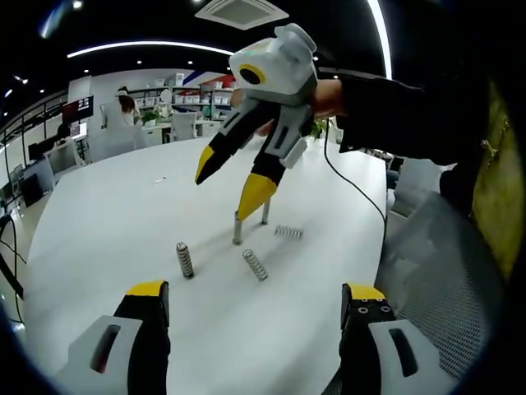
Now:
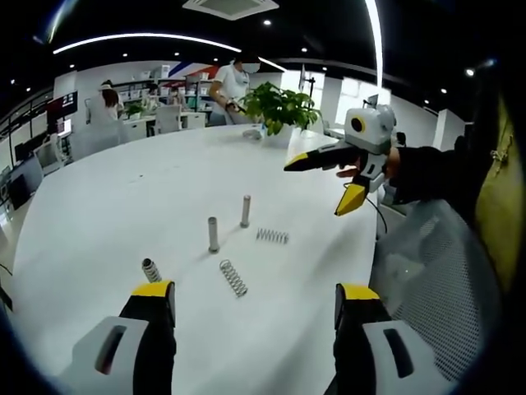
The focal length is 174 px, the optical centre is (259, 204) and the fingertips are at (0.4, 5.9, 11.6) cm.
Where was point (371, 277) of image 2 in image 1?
[377, 276]
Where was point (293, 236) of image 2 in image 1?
[308, 232]
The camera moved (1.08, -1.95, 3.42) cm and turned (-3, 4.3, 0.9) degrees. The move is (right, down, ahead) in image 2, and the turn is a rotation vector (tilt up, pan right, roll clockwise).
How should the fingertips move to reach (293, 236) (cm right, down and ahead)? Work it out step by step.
Match in image 1: (308, 232)
Lens distortion: small
Corrected for the turn = (308, 232) rotated by (3, -4.3, -0.9) degrees = (294, 222)
Parallax in y = 222 − 236 = -14 px
Pixels from centre = 222 − 204 = 18 px
Depth = (focal length × move down − pixels from centre × move ahead) ÷ parallax = (174 × (-1.95) − 18 × 3.42) ÷ (-14) = (-339.3 − 61.56) ÷ (-14) = -400.86 ÷ (-14) = 28.6 cm
Right of the camera ≈ 5.9 cm
Down from the camera ≈ 5.4 cm
Offset = (right, down, depth) − fingertips = (5.9, 5.4, 28.6) − (0.4, 5.9, 11.6) = (5.5, -0.5, 17.0) cm
Would the fingertips close on that exact spot? no
